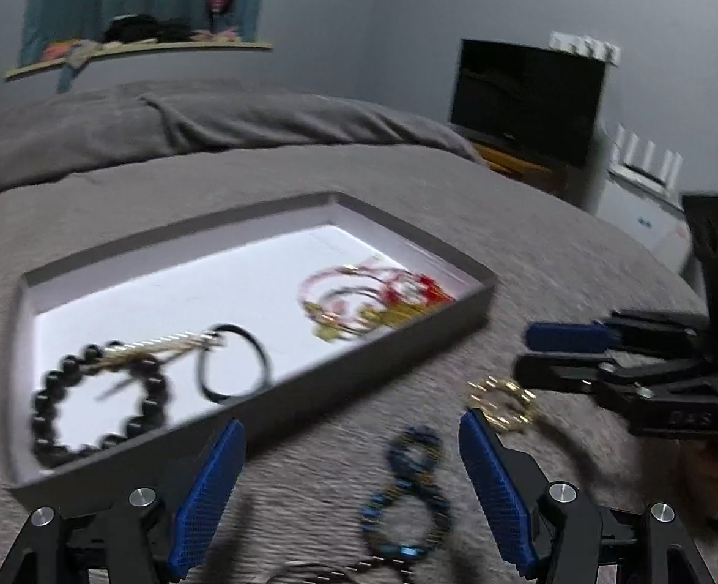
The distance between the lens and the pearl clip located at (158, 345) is 7.4 inches.
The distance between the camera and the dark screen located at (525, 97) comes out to 50.5 inches.
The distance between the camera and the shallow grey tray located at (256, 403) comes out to 5.4 inches.
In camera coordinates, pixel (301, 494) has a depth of 5.3 inches.
